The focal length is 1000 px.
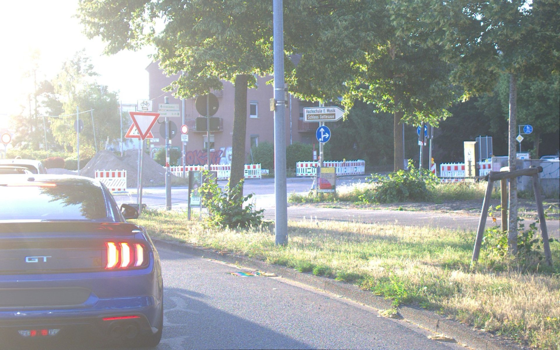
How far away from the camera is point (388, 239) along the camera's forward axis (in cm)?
1673

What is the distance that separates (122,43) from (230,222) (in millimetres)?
4656

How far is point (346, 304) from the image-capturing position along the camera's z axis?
410 inches

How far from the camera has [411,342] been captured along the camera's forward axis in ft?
27.1

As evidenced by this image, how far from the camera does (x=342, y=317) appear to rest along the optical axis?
956 centimetres

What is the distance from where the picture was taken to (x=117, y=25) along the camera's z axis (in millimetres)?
21516

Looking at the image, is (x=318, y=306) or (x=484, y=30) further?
(x=484, y=30)

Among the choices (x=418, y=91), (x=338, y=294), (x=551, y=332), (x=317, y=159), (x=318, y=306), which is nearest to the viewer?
(x=551, y=332)

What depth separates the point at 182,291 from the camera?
37.4ft

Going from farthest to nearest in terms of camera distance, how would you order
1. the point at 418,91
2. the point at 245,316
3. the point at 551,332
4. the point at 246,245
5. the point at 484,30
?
1. the point at 418,91
2. the point at 246,245
3. the point at 484,30
4. the point at 245,316
5. the point at 551,332

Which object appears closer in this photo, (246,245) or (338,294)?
(338,294)

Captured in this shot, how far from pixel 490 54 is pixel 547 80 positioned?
29.4 inches

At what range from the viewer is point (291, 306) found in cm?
1035

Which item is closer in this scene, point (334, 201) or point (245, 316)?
point (245, 316)

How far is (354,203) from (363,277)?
63.7 feet

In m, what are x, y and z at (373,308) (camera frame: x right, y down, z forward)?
(0.98, 1.39, 10.24)

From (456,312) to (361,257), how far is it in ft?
14.6

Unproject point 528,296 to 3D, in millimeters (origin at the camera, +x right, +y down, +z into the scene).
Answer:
(2438, 1208, 9737)

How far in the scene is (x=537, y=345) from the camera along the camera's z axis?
24.6 ft

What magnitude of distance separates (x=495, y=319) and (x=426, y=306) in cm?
86

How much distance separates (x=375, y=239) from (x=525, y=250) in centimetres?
482

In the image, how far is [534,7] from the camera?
11518 millimetres

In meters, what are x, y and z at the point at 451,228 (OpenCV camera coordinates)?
(3.34, 1.09, 19.22)
